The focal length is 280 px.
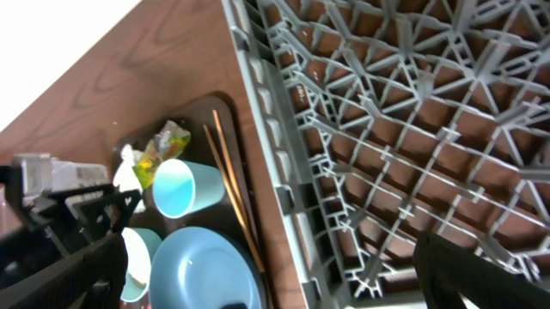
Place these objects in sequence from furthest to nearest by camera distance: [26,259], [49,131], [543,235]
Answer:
[49,131]
[26,259]
[543,235]

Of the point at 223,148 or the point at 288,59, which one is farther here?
the point at 223,148

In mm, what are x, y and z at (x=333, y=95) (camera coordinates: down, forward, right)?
(-71, 345, 75)

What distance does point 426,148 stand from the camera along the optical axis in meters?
0.303

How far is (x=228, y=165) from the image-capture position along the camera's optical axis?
1.394 feet

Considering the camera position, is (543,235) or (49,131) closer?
(543,235)

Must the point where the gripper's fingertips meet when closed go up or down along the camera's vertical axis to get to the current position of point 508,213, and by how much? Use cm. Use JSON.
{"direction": "down", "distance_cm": 2.2}

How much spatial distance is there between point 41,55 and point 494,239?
0.853 metres

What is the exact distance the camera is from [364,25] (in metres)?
0.340

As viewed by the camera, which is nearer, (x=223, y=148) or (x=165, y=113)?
(x=223, y=148)

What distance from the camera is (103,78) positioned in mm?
600

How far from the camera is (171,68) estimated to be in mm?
505

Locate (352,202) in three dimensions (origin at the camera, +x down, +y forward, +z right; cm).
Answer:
(6.1, 34.0, 9.8)

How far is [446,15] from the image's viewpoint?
0.293 metres

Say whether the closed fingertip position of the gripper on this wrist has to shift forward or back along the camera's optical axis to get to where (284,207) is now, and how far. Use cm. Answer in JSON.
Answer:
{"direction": "forward", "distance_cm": 18.6}

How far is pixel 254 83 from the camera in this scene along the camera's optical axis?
30.7 centimetres

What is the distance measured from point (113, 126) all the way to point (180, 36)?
0.236 meters

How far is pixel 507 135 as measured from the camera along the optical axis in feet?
0.855

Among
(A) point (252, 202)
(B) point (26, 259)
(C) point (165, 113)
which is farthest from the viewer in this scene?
(C) point (165, 113)

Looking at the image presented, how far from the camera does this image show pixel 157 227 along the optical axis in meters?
0.494

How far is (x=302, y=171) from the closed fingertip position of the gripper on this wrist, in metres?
0.240

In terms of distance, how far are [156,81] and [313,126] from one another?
0.328 m

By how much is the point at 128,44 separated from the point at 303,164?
1.527 feet

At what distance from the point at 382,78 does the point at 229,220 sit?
0.946ft

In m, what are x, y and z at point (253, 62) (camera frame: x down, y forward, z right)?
(-0.105, 0.321, -0.022)

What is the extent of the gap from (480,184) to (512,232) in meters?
0.050

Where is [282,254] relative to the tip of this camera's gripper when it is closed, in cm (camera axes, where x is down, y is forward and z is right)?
(10.5, 29.0, 1.4)
